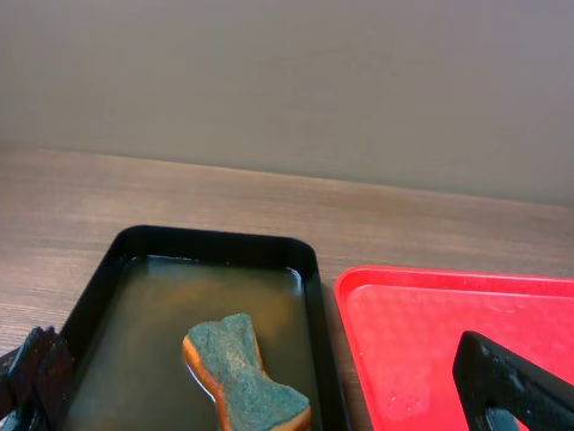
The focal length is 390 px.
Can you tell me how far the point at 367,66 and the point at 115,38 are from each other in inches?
13.88

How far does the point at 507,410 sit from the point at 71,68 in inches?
24.84

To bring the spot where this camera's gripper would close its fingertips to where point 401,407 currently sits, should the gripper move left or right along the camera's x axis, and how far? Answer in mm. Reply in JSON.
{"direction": "right", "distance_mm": 90}

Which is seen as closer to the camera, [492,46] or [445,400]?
[445,400]

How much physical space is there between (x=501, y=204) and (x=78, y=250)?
62.0 centimetres

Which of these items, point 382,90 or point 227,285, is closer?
point 227,285

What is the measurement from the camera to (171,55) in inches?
21.02

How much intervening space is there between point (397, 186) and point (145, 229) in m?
0.424

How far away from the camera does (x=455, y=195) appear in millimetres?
649

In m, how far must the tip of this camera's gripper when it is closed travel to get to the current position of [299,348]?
0.237

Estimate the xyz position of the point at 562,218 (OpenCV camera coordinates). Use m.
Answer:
(0.427, 0.005, 0.624)

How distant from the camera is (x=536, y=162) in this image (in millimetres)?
632

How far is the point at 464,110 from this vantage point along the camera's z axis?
0.587m

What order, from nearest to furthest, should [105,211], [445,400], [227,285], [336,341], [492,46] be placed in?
[445,400], [336,341], [227,285], [105,211], [492,46]

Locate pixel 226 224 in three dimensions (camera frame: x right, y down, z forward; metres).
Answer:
(-0.075, 0.011, 0.477)

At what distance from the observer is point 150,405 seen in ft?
0.842

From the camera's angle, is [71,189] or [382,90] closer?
[71,189]

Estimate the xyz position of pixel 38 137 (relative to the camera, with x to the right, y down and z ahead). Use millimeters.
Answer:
(-393, -124, 587)

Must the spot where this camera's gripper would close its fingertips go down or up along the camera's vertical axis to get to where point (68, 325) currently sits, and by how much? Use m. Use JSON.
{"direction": "down", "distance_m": 0.043}

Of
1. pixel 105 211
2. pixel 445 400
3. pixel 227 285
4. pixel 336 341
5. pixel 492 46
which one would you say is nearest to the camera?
pixel 445 400

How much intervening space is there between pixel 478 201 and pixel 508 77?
7.40 inches

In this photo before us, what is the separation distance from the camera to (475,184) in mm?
650

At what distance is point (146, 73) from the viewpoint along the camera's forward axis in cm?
54.5

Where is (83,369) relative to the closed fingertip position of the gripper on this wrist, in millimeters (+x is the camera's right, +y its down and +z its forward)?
(-141, 78, 176)

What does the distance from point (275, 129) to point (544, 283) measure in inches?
15.49

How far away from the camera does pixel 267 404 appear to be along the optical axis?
0.239 m

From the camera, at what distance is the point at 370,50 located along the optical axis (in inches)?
21.26
